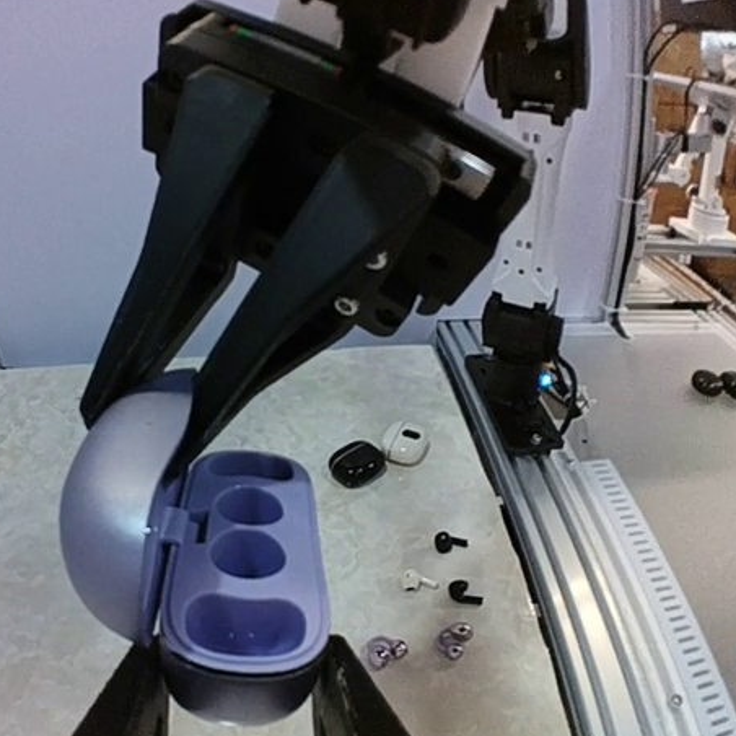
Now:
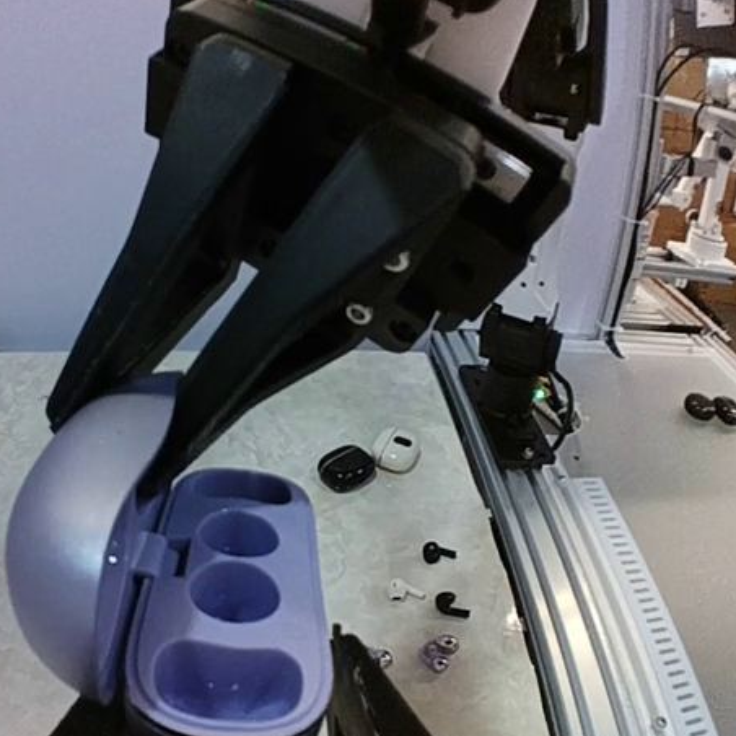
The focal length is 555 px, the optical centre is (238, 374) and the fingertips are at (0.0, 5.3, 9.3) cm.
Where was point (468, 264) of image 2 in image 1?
[443, 256]
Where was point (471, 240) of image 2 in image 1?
[444, 235]
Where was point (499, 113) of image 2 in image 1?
[462, 118]
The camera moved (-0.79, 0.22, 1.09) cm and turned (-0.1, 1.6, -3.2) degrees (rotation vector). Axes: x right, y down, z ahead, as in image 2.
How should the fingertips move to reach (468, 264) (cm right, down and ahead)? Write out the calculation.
Match in image 1: (443, 256)
Lens distortion: too large to triangulate
Estimated depth ≈ 11.7 cm
Right of the camera ≈ 5.2 cm
Down from the camera ≈ -2.5 cm
From the fingertips = (right, down, depth) − fingertips = (5.2, -2.5, 11.7) − (0.0, 5.3, 9.3) = (5.2, -7.8, 2.4) cm
Between the fingers? no
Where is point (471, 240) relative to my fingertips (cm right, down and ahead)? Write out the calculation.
Match in image 1: (444, 235)
Lens distortion: too large to triangulate
Estimated depth ≈ 11.2 cm
Right of the camera ≈ 5.1 cm
Down from the camera ≈ -2.9 cm
From the fingertips = (right, down, depth) − fingertips = (5.1, -2.9, 11.2) − (0.0, 5.3, 9.3) = (5.1, -8.2, 1.9) cm
Between the fingers? no
